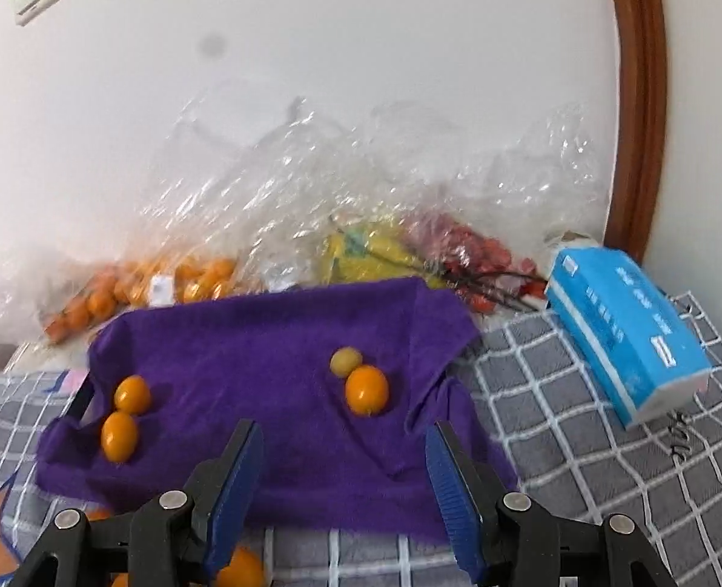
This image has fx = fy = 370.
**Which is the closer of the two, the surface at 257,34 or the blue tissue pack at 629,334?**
blue tissue pack at 629,334

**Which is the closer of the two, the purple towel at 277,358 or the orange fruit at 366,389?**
orange fruit

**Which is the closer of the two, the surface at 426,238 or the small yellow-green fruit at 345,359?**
small yellow-green fruit at 345,359

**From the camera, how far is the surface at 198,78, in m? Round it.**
0.37

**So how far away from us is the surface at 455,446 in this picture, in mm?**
96

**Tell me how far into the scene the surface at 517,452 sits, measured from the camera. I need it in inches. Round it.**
9

